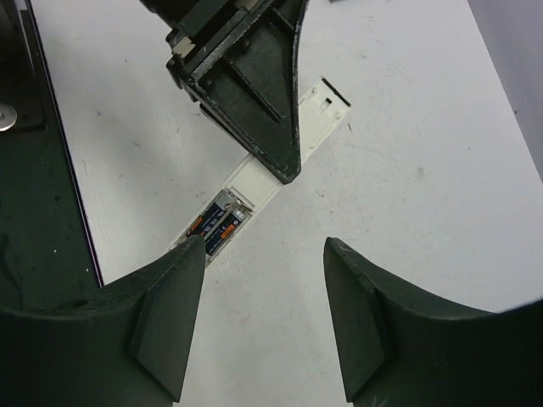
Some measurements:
Could you work out the distance between the spot at [471, 47] and the spot at [468, 26]? (Unit: millimeters) Roughly is fine.

46

Does the spot at [496, 111] lie beyond 800 millimetres of the camera?

No.

Looking at this photo, what's the depth of the spot at [265, 55]? (Unit: millimeters) Roughly is fine.

186

From the camera's point of view, which is nearer: the spot at [461, 249] or the spot at [153, 117]?

spot at [153, 117]

Looking at this photo, what's the depth of the spot at [29, 170]? (Unit: millimeters) Roughly is fine.

324

Give an estimate of the distance between the spot at [153, 117] and the spot at [265, 55]. (Unit: millimeters) Roughly is fine.

231

